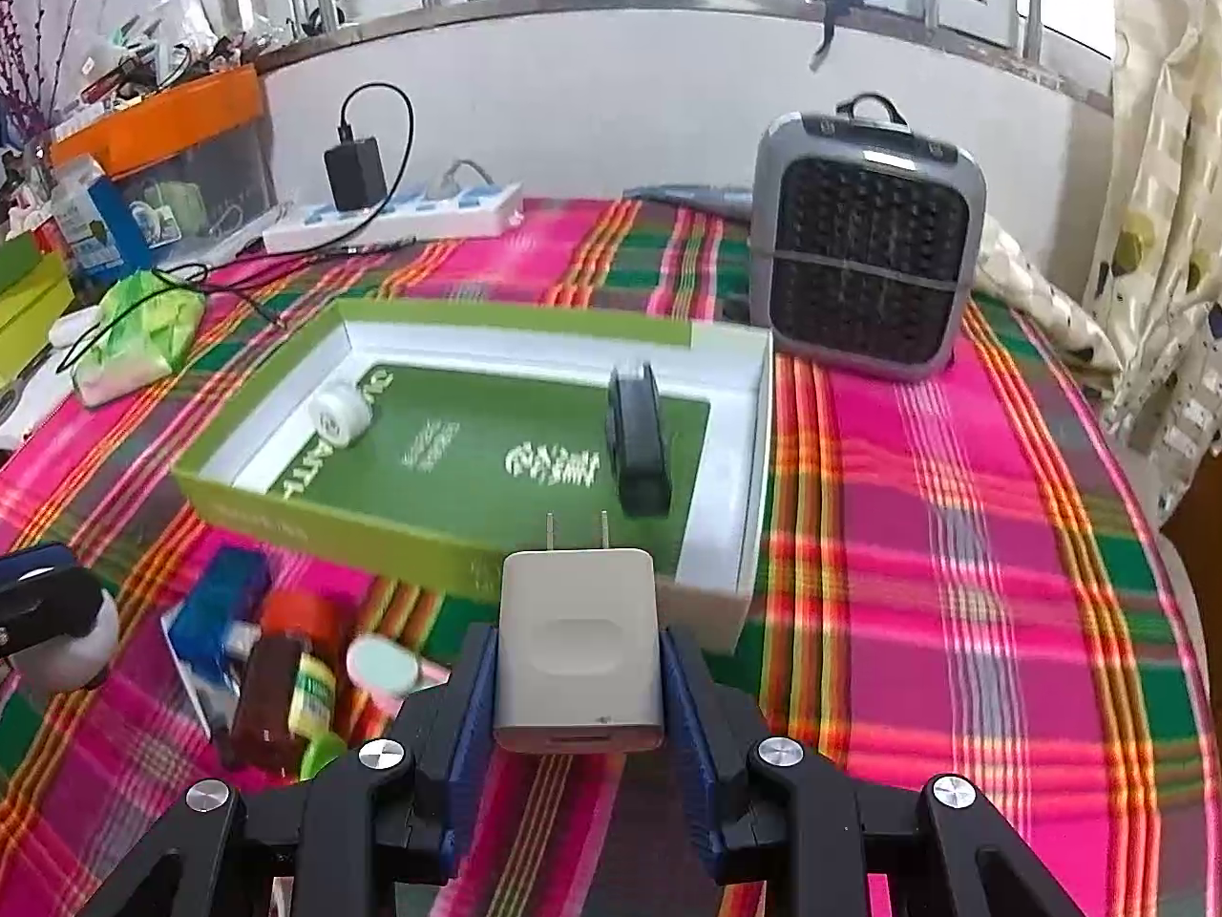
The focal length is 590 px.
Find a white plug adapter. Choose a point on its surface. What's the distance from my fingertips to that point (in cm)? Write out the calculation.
Where the fingertips would meet: pixel (577, 656), depth ≈ 12.9 cm
White plug adapter: pixel (578, 651), depth ≈ 11.0 cm
Forward = object depth - fingertip depth = 11.0 - 12.9 = -1.9 cm
Right of the fingertips ≈ 0.0 cm
Down from the fingertips ≈ -0.6 cm
Total distance = √(forward² + right² + down²) = √((-1.9)² + 0.0² + (-0.6)²) = 2.0 cm
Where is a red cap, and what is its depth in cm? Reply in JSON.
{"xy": [308, 619], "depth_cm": 17.2}
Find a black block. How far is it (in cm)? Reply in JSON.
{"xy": [637, 446], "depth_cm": 21.7}
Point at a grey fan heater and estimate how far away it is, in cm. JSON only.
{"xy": [869, 245], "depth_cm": 23.2}
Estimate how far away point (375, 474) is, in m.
0.25
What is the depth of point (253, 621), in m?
0.19
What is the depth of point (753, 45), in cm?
45.7
